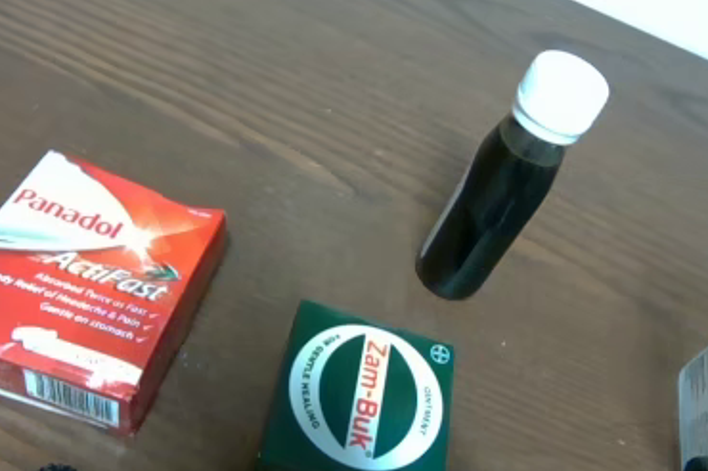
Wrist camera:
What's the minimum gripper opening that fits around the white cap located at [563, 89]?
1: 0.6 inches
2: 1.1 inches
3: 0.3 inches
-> 2
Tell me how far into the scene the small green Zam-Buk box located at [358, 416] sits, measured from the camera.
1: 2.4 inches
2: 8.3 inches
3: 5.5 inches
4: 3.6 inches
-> 2
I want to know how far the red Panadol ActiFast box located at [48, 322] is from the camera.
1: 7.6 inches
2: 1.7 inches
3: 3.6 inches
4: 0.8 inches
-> 1
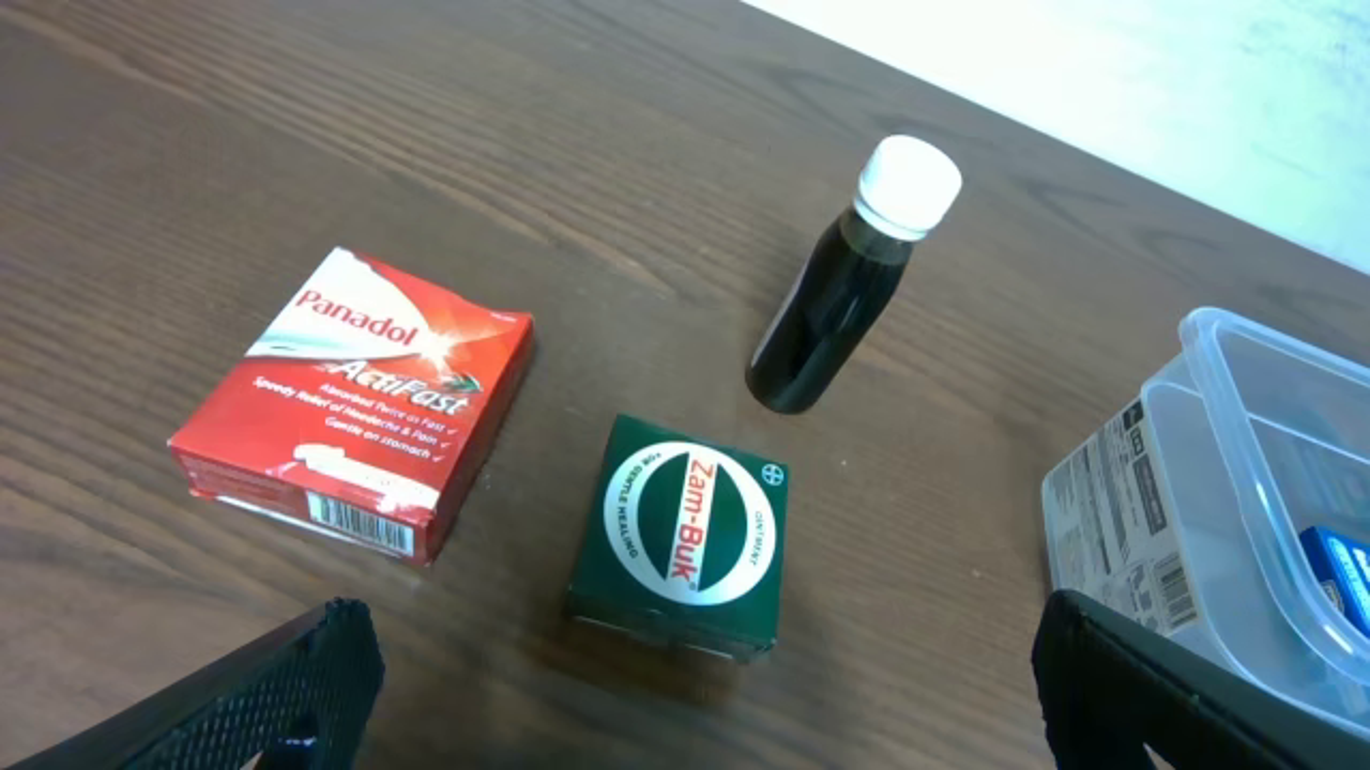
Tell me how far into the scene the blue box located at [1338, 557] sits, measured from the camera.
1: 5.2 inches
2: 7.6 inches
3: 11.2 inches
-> 3
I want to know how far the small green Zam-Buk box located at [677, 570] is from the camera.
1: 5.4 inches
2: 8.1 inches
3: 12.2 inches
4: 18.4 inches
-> 2
